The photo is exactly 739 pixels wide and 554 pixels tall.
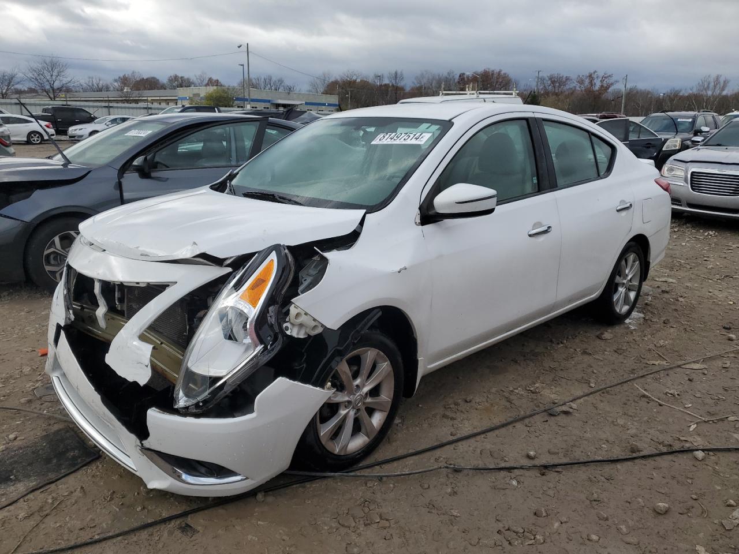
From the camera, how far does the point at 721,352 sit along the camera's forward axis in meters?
4.48

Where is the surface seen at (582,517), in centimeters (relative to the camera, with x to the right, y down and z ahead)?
(95, 107, 263)

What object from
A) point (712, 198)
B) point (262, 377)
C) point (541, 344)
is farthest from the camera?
point (712, 198)

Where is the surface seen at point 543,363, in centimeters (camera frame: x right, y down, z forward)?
(125, 62, 425)

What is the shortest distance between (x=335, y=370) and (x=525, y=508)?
3.51ft

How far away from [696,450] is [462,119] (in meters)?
2.23

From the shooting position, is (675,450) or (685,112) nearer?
(675,450)

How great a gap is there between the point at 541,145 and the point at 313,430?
2425mm

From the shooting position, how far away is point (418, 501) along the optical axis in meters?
2.70

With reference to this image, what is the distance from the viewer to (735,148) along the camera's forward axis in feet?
31.4

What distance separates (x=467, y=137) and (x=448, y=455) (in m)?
1.76

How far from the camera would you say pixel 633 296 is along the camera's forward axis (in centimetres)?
498

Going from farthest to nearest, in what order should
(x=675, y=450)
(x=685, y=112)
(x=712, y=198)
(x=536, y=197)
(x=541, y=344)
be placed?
(x=685, y=112), (x=712, y=198), (x=541, y=344), (x=536, y=197), (x=675, y=450)

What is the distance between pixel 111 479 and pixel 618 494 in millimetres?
2390

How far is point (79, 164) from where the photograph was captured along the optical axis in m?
5.71

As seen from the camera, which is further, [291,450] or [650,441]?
[650,441]

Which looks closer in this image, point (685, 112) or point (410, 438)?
point (410, 438)

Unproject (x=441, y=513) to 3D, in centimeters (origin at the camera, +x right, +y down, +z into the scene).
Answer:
(32, 105, 262)

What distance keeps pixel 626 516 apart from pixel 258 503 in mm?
1644

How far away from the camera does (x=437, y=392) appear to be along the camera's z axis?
3.76 meters

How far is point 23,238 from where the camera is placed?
5109mm

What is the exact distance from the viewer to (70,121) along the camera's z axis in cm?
3584

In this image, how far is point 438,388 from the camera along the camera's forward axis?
12.5 feet
